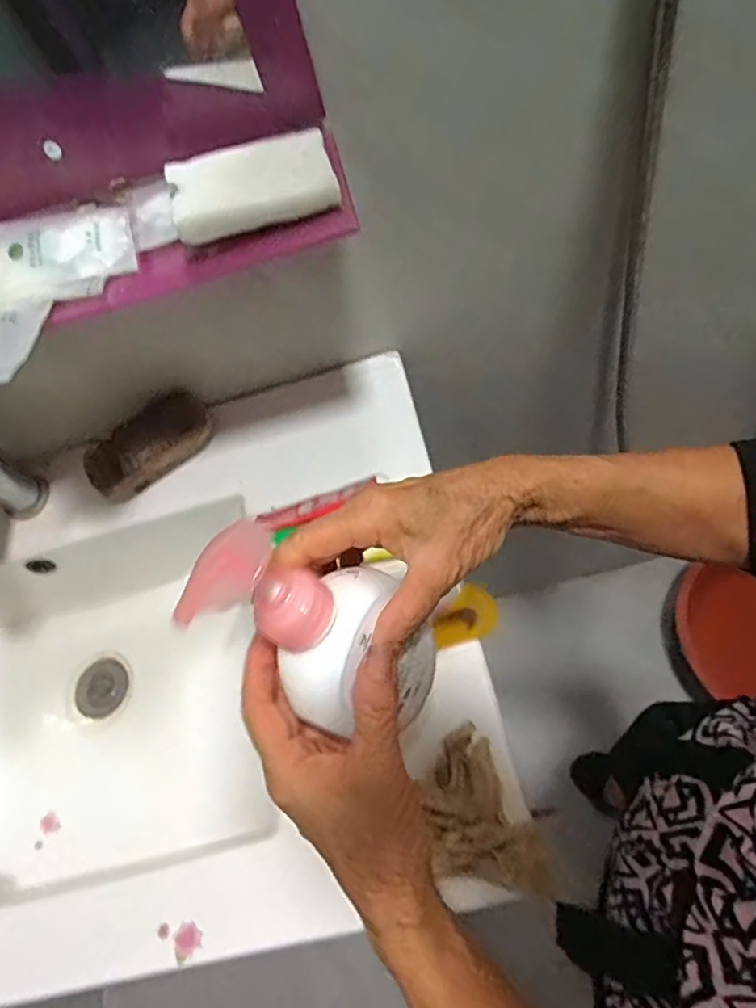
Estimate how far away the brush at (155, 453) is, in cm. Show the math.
Opposite edges: (94, 488), (204, 403)
Real span parallel to the image plane ≈ 13.2 cm
Apparent span = sqrt((204 - 94)^2 + (488 - 403)^2) = 139 px
Focal length ≈ 630 px
Distance = focal length * real span / apparent span = 630 * 13.2 / 139 = 59.8 cm
